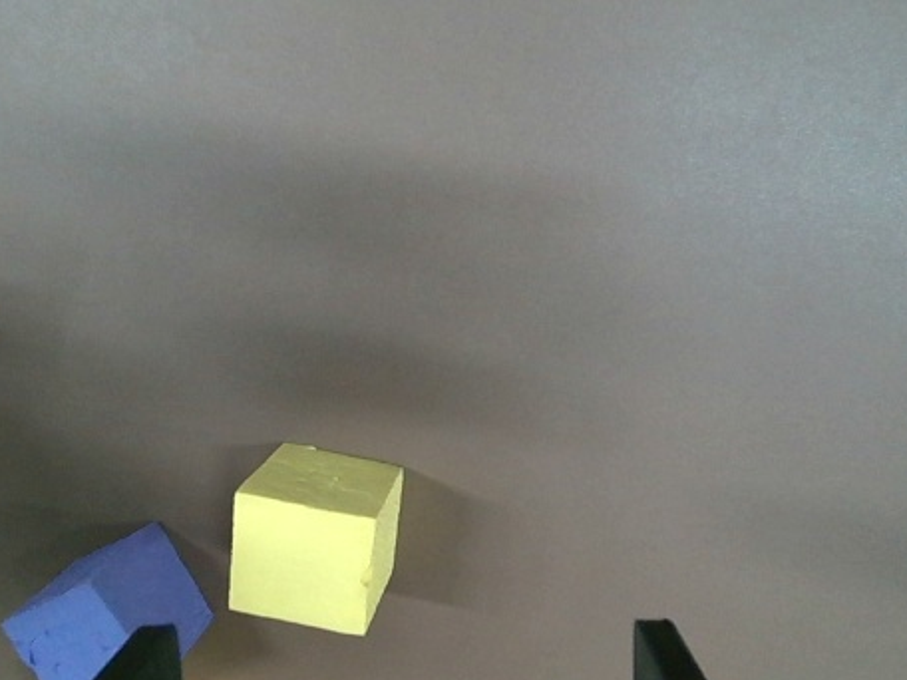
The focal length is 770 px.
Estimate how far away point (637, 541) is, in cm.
36.9
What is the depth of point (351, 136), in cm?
34.4
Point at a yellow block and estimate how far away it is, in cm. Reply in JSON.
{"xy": [319, 535], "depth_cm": 32.7}
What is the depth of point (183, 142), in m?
0.356
